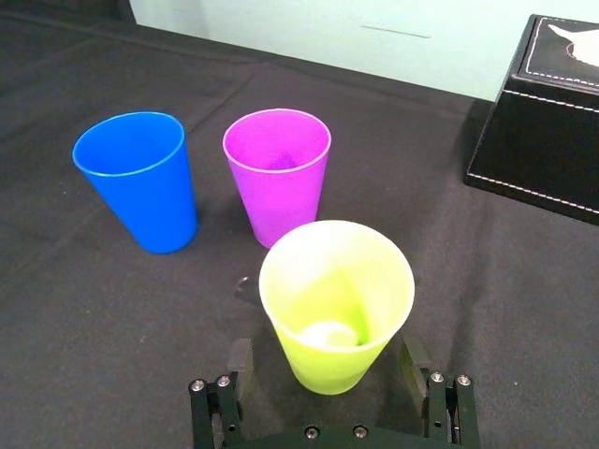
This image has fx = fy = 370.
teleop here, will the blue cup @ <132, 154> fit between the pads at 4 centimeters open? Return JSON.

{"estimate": false}

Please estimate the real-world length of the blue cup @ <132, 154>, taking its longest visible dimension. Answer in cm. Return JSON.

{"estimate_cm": 9.1}

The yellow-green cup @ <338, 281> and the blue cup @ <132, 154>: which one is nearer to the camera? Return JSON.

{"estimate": "yellow-green cup"}

